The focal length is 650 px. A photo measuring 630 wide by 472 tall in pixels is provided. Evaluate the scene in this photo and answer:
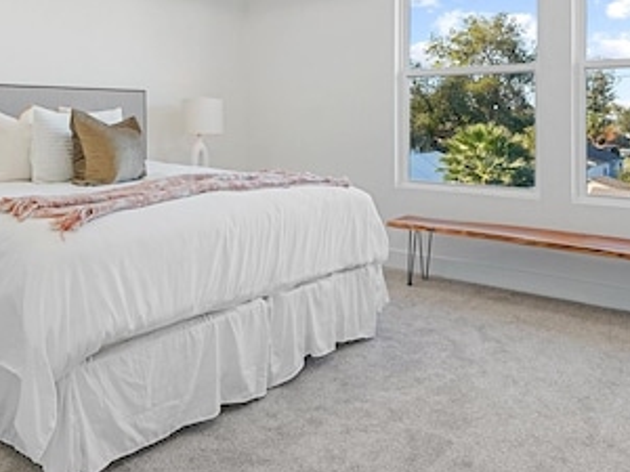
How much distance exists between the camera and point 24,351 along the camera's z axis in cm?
185

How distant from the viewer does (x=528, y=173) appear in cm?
443

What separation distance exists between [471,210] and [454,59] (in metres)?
1.08

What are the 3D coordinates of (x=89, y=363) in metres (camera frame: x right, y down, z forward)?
(-0.71, 0.39, 2.05)

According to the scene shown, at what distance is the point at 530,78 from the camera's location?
4341 millimetres

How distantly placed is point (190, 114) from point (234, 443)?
2.83 metres

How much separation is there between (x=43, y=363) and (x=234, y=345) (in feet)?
2.80

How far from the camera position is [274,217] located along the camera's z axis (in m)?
2.73

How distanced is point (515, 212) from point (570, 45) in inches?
43.8

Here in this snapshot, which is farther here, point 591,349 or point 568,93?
point 568,93

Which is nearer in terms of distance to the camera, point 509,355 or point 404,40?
point 509,355

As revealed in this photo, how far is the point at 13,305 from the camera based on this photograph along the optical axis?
189 centimetres

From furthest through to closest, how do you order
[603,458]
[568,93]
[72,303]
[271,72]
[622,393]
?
[271,72] → [568,93] → [622,393] → [603,458] → [72,303]

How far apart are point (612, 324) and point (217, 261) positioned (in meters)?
2.42

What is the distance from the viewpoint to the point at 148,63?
15.0ft

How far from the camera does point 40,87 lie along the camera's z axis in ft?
12.5

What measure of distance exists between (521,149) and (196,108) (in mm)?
2243

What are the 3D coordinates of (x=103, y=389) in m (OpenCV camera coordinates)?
(-0.68, 0.48, 2.09)

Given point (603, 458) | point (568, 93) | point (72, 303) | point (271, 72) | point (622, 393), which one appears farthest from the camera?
point (271, 72)

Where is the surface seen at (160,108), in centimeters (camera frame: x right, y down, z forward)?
(-118, -98, 475)

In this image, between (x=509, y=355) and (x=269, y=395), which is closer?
(x=269, y=395)

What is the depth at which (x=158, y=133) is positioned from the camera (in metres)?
4.80

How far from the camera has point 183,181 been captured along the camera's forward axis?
2839 mm
